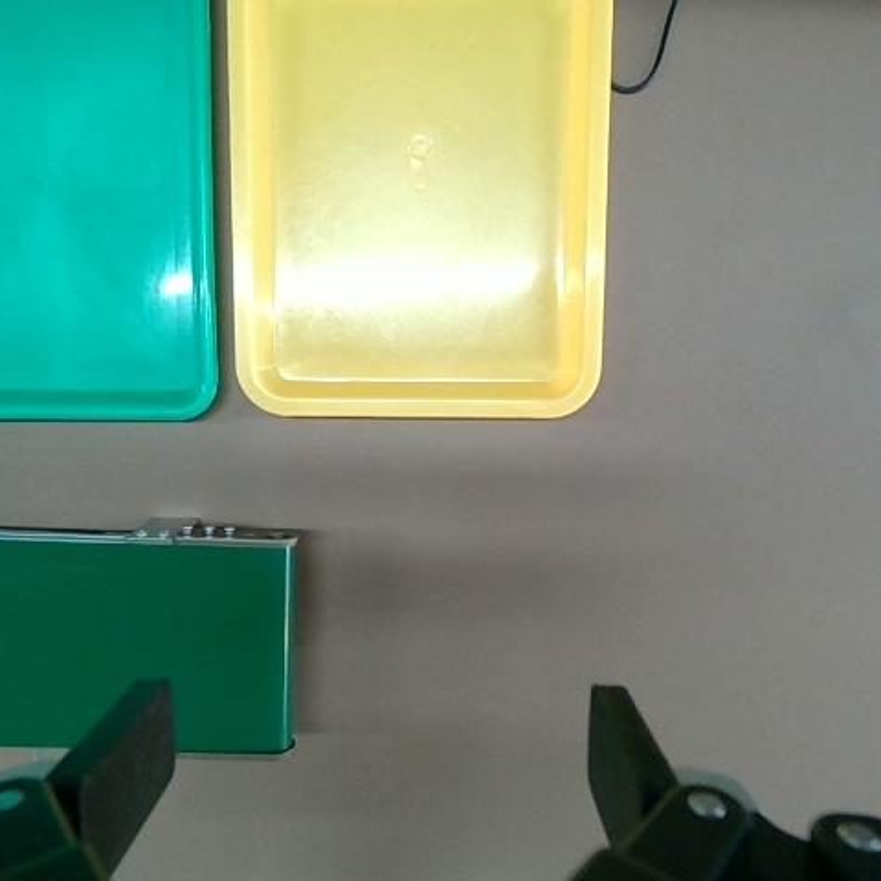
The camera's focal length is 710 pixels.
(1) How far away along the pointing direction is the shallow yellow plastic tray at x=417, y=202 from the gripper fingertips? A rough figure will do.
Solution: 0.39 m or so.
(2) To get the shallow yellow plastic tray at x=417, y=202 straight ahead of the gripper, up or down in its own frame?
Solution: Go up.
